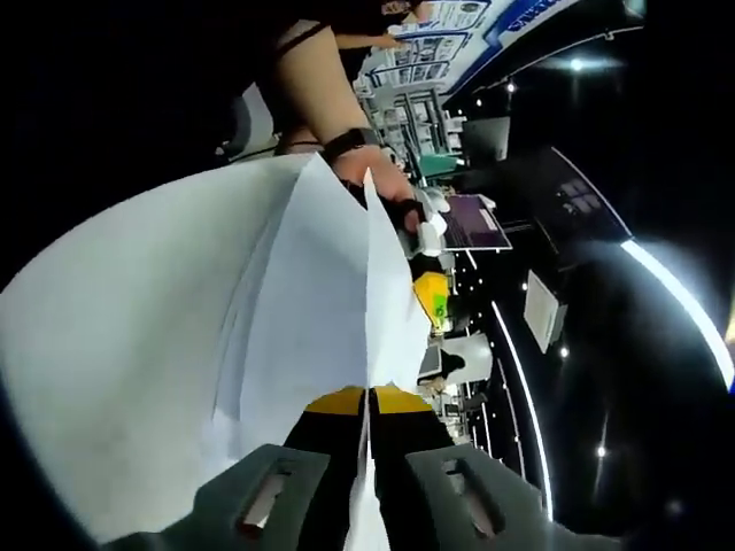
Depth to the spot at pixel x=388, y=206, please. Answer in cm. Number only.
24.7
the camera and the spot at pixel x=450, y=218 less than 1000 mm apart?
yes
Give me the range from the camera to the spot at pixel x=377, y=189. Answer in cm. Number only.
24.2
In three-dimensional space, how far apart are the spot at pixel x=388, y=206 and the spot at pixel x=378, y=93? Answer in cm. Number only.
438.7
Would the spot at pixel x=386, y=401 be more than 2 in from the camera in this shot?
yes
